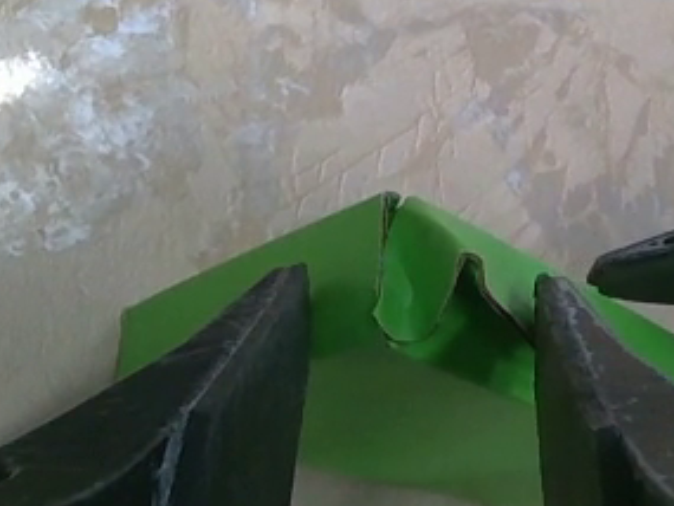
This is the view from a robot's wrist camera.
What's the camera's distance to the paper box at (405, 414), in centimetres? Approx. 17.5 centimetres.
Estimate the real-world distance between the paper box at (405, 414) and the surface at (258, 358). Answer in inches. Approx. 2.7 inches.
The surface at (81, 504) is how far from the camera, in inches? Approx. 2.6 inches.
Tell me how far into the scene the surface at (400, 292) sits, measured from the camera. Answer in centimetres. Approx. 14.4 centimetres.
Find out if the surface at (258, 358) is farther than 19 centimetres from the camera No.
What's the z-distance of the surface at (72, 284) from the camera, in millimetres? Approx. 198 millimetres.
